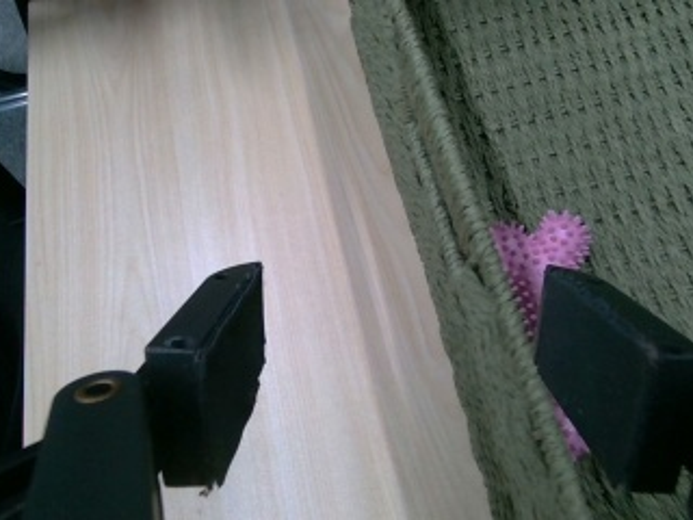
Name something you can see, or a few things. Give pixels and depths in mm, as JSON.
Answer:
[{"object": "toy", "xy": [546, 245], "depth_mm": 231}]

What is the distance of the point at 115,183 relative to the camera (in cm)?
31.6

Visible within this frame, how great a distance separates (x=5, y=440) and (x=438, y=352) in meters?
0.31

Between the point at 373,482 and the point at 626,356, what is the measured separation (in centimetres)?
19.3

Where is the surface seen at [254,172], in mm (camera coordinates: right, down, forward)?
(-59, -57, 305)

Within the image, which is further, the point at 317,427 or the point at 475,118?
the point at 475,118

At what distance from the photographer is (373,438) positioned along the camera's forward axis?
0.794ft

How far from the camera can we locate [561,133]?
0.28 m

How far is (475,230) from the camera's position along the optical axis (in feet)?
0.47

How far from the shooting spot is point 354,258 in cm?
27.6

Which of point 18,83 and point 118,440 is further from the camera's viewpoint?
point 18,83

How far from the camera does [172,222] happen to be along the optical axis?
0.30 m

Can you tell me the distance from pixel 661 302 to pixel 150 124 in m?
0.34

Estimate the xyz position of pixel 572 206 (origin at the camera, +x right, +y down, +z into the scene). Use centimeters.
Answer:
(12.9, -3.0, 26.6)

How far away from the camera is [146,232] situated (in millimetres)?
300

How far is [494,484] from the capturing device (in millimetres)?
201

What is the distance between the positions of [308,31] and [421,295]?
0.691 feet
